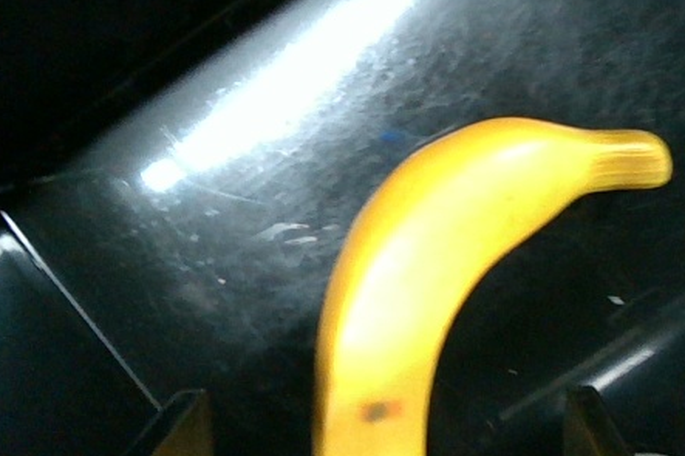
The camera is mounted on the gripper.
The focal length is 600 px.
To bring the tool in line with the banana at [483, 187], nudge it right.
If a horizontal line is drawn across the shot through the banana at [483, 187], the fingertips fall below it.
